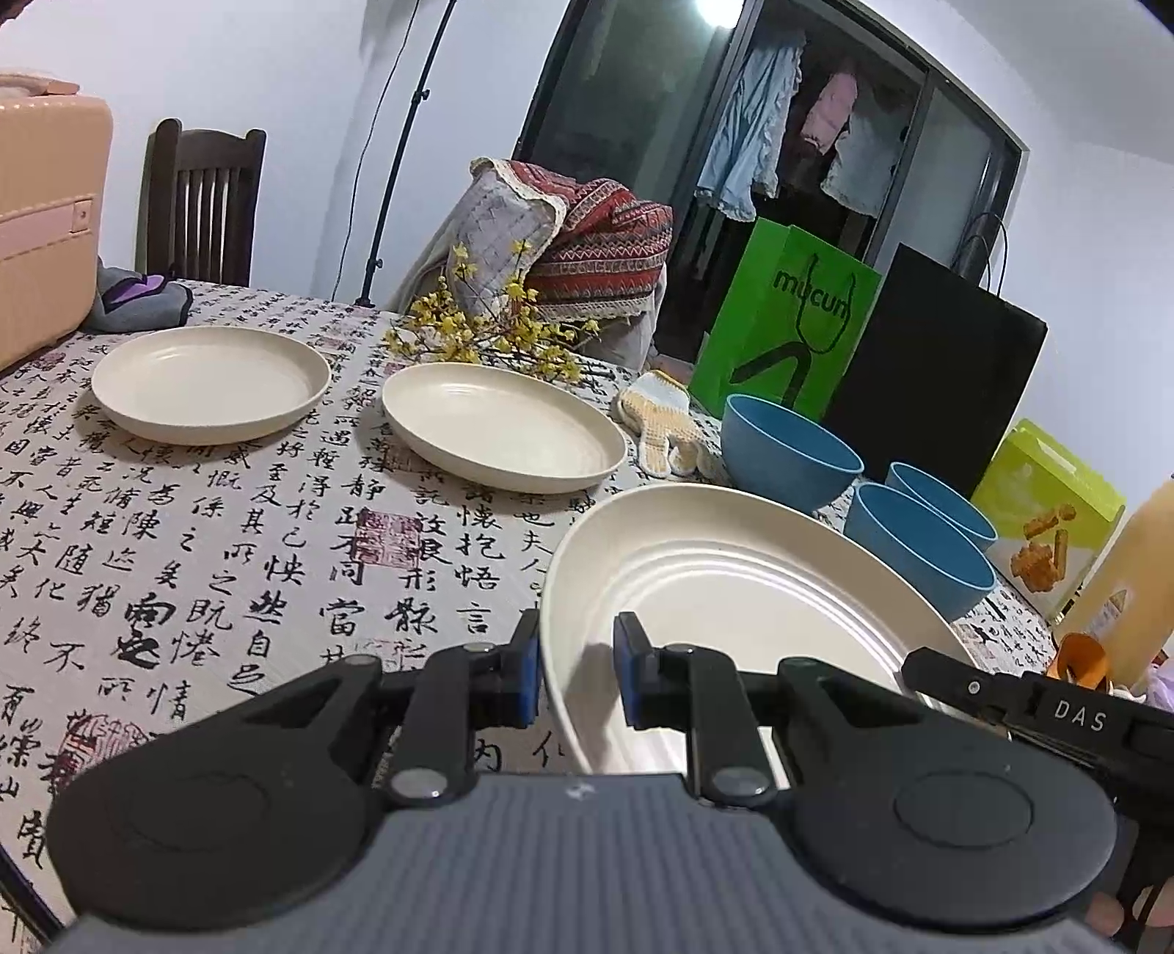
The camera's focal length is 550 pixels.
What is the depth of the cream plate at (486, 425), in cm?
43.5
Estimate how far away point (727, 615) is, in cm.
20.4
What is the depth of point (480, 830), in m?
0.051
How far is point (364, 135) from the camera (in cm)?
149.5
